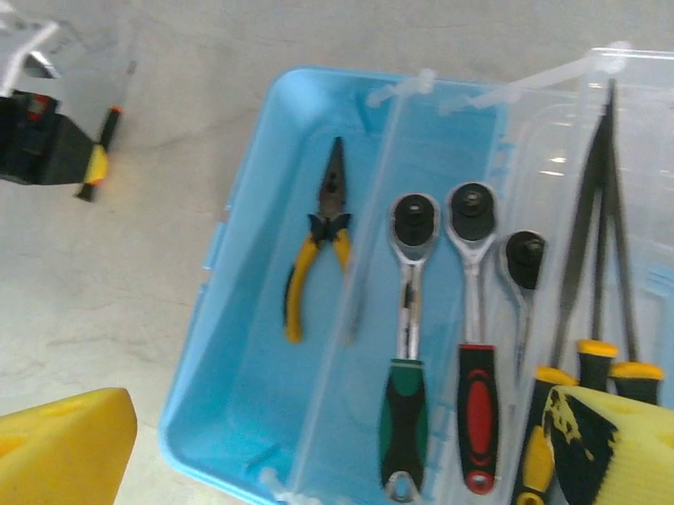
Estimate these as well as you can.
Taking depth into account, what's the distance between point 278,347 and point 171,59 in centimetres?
30.3
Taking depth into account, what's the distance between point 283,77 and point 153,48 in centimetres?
22.1
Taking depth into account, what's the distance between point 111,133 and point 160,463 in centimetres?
30.5
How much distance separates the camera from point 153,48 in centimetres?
41.4
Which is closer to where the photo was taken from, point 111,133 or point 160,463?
point 160,463
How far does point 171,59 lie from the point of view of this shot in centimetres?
40.5
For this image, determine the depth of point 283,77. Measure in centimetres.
27.7
